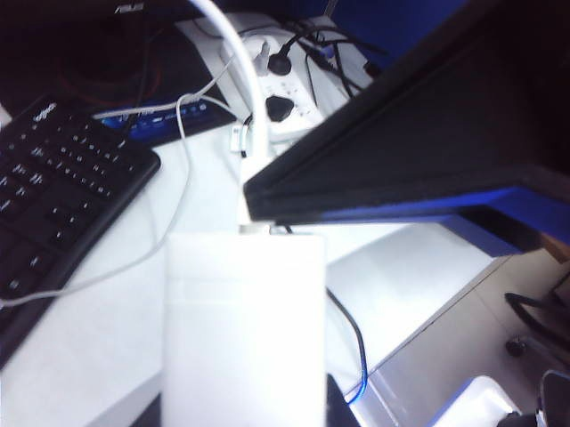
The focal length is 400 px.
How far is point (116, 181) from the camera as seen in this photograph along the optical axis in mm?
421

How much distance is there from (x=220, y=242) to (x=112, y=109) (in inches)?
18.41

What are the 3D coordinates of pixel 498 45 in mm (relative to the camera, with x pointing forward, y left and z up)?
(85, -43, 35)

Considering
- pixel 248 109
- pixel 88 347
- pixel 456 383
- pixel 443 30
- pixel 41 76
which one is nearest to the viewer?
pixel 443 30

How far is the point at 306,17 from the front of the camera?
0.78 meters

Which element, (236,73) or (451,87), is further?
(236,73)

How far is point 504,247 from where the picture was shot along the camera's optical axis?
123 mm

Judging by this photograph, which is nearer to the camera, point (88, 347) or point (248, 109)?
point (88, 347)

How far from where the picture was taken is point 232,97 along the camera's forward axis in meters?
0.58

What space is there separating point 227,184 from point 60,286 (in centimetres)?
21.4

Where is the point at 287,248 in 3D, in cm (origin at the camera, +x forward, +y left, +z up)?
(8.7, 0.1, -0.7)

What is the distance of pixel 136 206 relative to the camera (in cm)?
45.4

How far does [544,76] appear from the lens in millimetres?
86

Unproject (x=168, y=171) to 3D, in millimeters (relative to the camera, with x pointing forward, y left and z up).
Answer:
(487, 149, 52)

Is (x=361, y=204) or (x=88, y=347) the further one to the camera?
(x=88, y=347)

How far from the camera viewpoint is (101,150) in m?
0.43

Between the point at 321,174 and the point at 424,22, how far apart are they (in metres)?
0.72

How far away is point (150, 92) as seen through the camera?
0.52 metres

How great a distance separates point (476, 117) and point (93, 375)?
1.298 feet

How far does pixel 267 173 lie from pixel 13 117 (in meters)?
0.47

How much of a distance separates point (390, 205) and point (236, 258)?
0.04 metres

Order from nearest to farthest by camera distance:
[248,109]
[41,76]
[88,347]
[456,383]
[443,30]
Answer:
1. [443,30]
2. [88,347]
3. [41,76]
4. [248,109]
5. [456,383]

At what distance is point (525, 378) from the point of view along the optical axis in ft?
4.75
